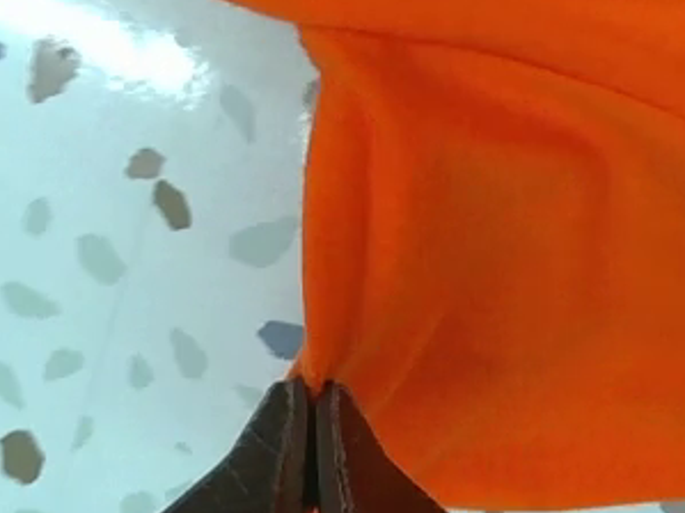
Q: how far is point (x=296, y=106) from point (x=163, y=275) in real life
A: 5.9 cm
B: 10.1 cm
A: A
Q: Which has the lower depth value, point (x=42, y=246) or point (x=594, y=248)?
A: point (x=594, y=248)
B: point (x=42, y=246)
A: A
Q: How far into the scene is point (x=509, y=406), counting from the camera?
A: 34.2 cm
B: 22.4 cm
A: B
